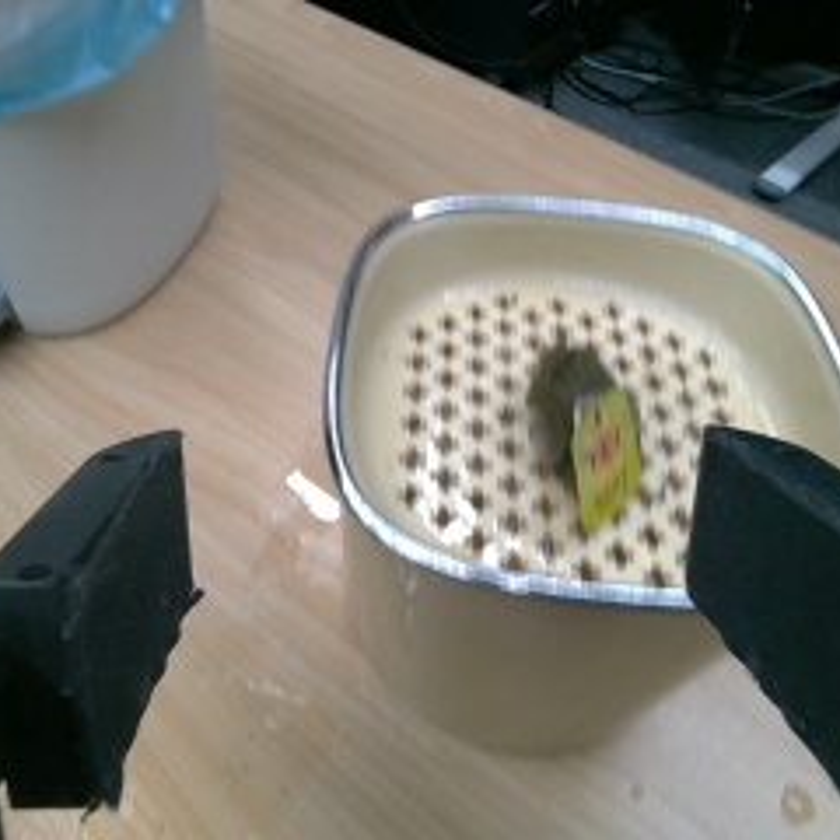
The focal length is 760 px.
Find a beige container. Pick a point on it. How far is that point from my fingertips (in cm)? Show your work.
Where the fingertips would meet: at (433, 464), depth ≈ 11.2 cm
Beige container: at (530, 631), depth ≈ 17.8 cm
Forward = object depth - fingertip depth = 17.8 - 11.2 = 6.6 cm
Right of the fingertips ≈ 2.8 cm
Down from the fingertips ≈ 4.3 cm
Distance = √(forward² + right² + down²) = √(6.6² + 2.8² + 4.3²) = 8.4 cm
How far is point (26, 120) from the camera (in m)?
0.291
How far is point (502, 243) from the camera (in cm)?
25.0
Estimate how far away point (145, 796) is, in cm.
25.2
